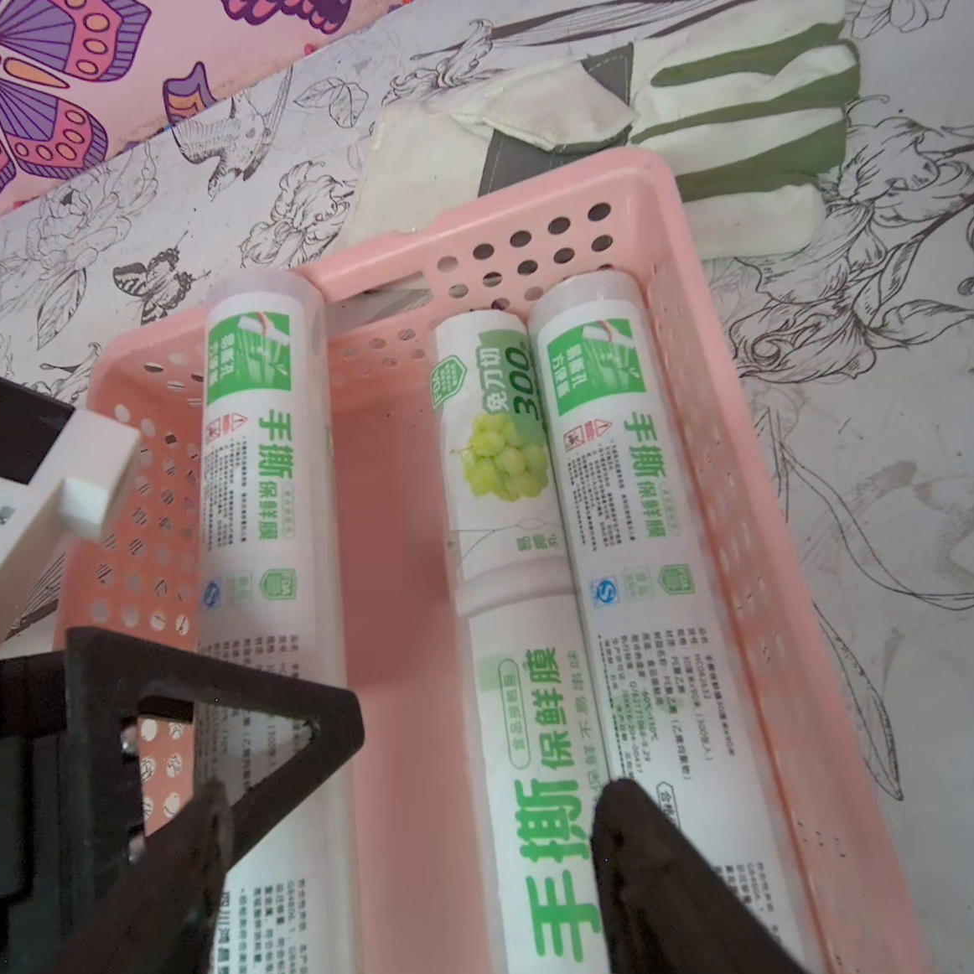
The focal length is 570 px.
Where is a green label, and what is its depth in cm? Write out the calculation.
Location: (593, 361)
Edge pixels: (583, 325), (602, 397)
Apparent size = √((602 - 583)² + (397 - 325)²) = 74 px
Real size ≈ 2.9 cm
Depth = focal length · real size / apparent size = 570 · 2.9 / 74 = 22.3 cm
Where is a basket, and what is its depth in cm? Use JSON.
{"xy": [599, 215], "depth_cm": 21.4}
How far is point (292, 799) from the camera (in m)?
0.143
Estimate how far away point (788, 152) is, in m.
0.253
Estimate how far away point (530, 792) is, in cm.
17.7
